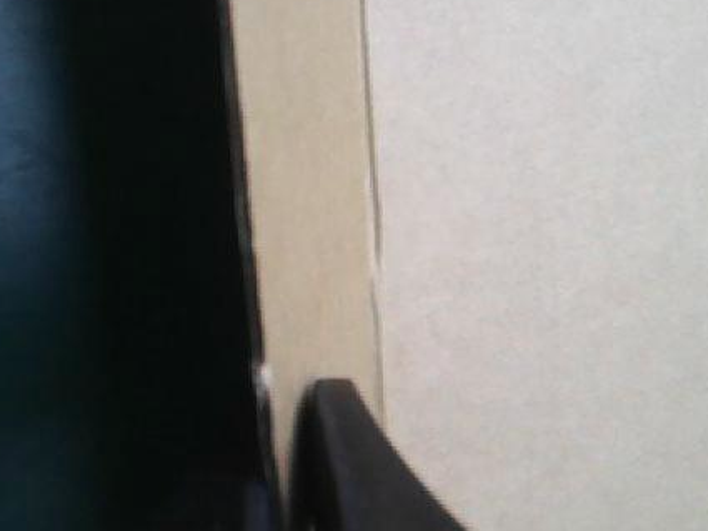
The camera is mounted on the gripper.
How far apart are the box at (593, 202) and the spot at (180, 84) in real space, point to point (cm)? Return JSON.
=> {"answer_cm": 11.3}
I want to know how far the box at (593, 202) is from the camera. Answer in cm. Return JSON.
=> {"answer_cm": 21.4}
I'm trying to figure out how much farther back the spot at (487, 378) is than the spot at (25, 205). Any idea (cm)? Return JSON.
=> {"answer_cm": 6.2}
